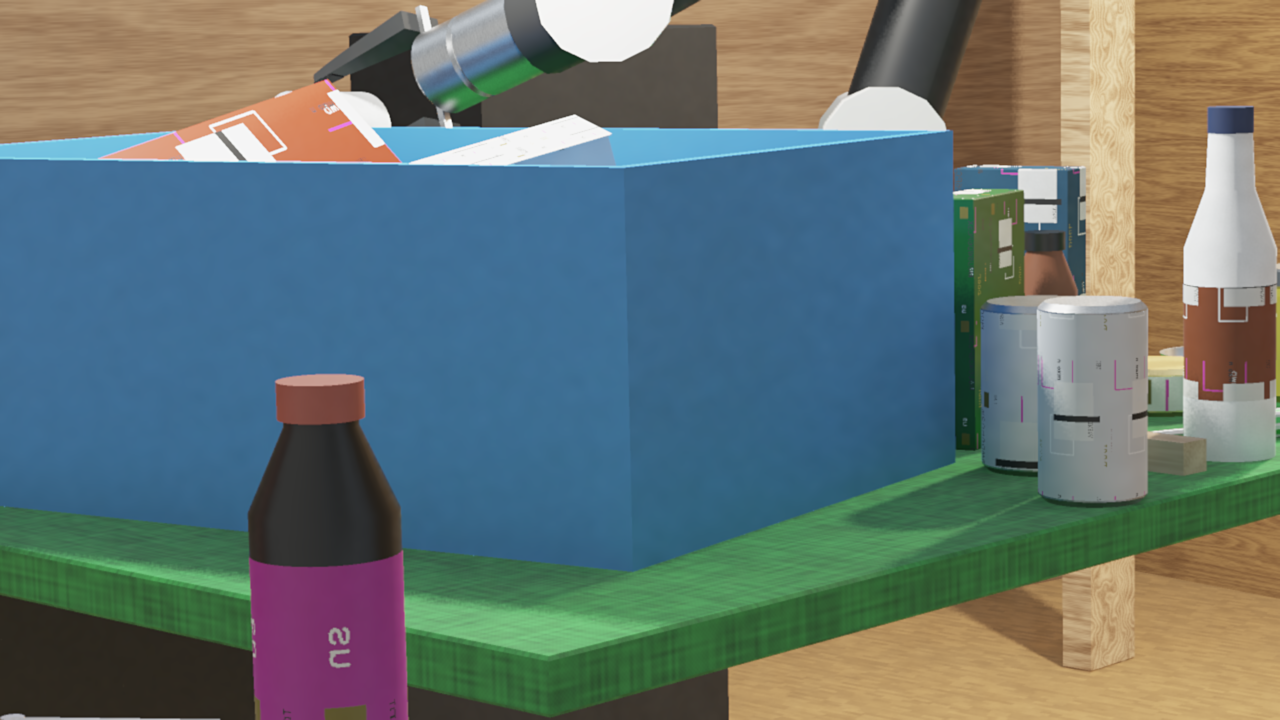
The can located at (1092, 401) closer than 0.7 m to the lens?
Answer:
no
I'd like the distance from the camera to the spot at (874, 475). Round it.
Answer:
1.8 m
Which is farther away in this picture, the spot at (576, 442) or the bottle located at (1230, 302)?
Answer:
the bottle located at (1230, 302)
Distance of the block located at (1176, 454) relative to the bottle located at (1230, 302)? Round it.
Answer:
0.1 m
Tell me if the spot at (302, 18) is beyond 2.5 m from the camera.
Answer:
yes
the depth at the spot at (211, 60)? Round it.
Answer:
4.7 m
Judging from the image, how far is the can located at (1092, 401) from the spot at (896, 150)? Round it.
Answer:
0.2 m
